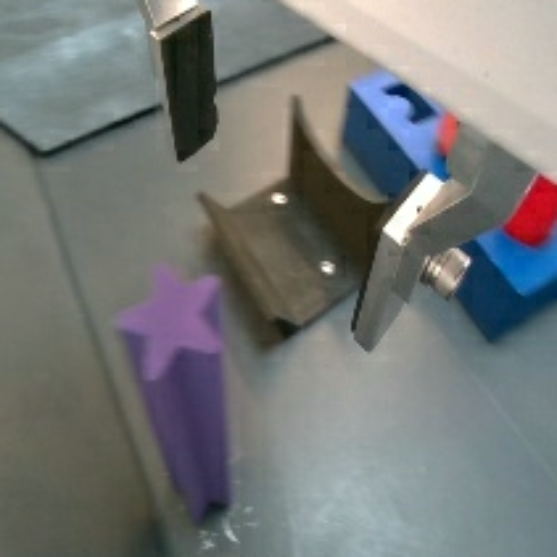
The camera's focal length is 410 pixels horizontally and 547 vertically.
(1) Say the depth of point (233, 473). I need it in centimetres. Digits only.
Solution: 28
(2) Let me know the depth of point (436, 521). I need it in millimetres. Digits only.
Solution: 277
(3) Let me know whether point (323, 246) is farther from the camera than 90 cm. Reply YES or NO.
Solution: NO
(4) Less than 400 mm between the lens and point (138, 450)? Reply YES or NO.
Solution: YES
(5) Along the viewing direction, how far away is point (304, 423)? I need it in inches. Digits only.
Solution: 12
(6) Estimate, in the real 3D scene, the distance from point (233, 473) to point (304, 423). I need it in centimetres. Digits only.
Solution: 6
